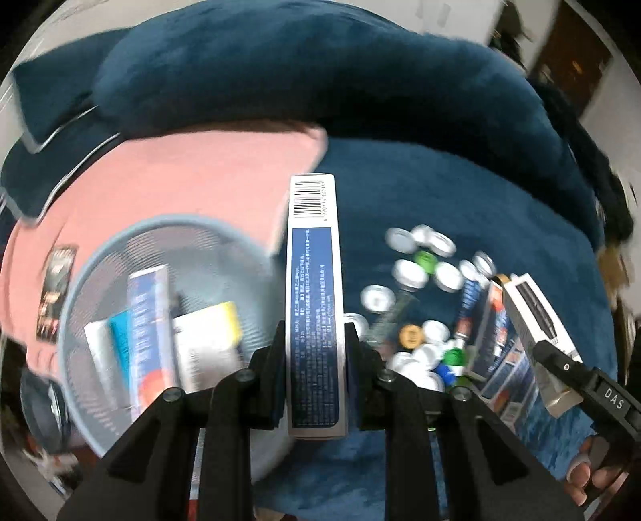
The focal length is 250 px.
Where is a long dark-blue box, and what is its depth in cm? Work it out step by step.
Pixel: (315, 281)
Opposite edges: (285, 307), (343, 305)
Size in the image = sqrt((343 - 285)^2 + (307 - 305)^2) = 58 px
Real size: about 2.6 cm
Distance from the camera = focal length * real size / size in the image = 250 * 2.6 / 58 = 11.2 cm
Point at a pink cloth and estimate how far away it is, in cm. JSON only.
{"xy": [180, 172], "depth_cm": 34.4}
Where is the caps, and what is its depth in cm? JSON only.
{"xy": [408, 273], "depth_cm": 27.9}
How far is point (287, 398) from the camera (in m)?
0.088
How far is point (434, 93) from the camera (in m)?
0.345
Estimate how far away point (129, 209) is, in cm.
29.1
